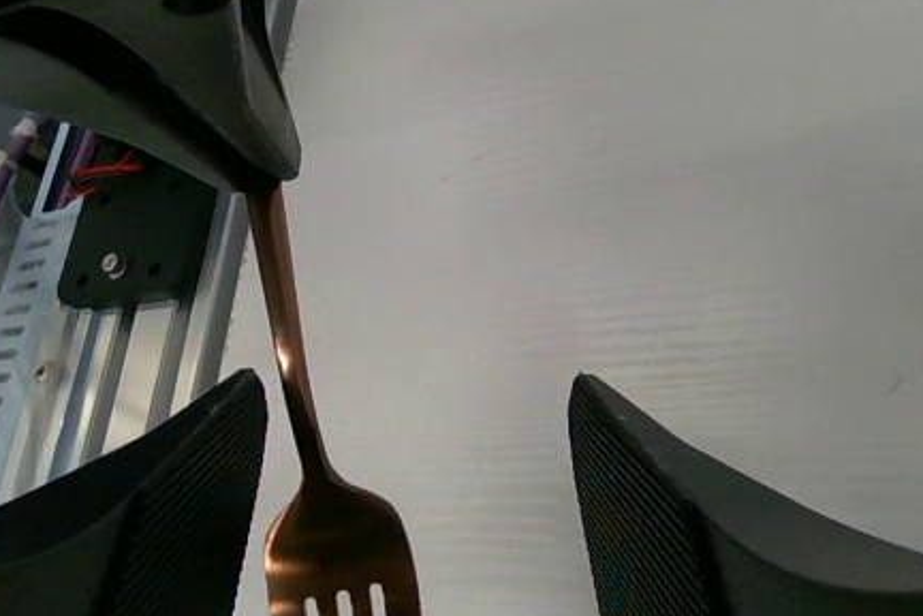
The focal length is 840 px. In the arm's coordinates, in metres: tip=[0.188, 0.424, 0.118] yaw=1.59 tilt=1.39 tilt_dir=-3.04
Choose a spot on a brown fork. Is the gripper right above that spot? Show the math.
Brown fork: pixel (336, 542)
Going straight down, the gripper lands at: (406, 380)
Error right in the picture ~ -0.016 m
Error up in the picture ~ -0.027 m
Picture right, in the arm's axes = (cos(yaw), sin(yaw)) = (cos(1.59), sin(1.59)) = (-0.019, 1.000)
Picture up, in the arm's axes = (-sin(yaw), cos(yaw)) = (-1.000, -0.019)
Move = error right * picture right + error up * picture up = -0.016 * (-0.019, 1.000) + (-0.027) * (-1.000, -0.019) = (0.027, -0.015) m
Target = tip + move = (0.188, 0.424) + (0.027, -0.015) = (0.215, 0.409) m
Distance to move = sqrt(0.027**2 + (-0.015)**2) = 0.031 m
Lined up (within 0.02 m)? 0.031 >= 0.02, so no
